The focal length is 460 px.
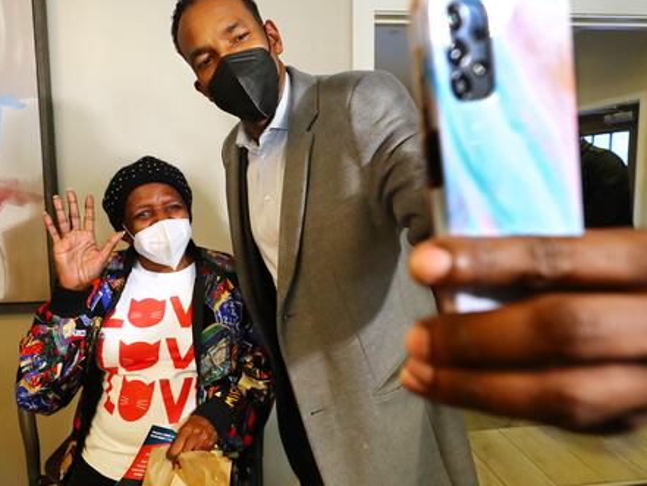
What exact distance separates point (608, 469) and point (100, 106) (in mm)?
2675

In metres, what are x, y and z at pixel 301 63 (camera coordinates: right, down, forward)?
(-0.08, -0.61, 1.57)

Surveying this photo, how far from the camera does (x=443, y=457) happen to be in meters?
0.88

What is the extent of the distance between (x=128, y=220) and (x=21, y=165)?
1.82 ft

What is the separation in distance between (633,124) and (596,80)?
58 cm

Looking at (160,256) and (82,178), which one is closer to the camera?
(160,256)

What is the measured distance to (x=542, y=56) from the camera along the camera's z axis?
1.10 ft

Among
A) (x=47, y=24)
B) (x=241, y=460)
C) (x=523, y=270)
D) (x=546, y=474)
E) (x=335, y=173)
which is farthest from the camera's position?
(x=546, y=474)

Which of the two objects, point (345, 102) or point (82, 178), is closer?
point (345, 102)

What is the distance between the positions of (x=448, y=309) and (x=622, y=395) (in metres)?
0.11

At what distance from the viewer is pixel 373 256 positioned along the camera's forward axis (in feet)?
2.43

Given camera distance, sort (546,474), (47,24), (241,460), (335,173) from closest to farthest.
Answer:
(335,173), (241,460), (47,24), (546,474)

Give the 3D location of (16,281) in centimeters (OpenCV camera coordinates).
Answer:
(-103, 13, 153)

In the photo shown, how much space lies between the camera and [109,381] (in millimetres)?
1192

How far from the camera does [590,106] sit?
4005mm

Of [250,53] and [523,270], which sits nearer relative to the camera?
[523,270]

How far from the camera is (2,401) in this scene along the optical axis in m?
1.64

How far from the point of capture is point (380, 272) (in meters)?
0.76

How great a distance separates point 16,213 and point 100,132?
0.37 m

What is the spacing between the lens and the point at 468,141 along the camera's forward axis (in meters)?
0.32

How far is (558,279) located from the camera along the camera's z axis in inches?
11.2

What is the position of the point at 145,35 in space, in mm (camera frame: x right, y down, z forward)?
(-587, -684, 1501)

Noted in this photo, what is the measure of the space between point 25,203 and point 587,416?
66.0 inches
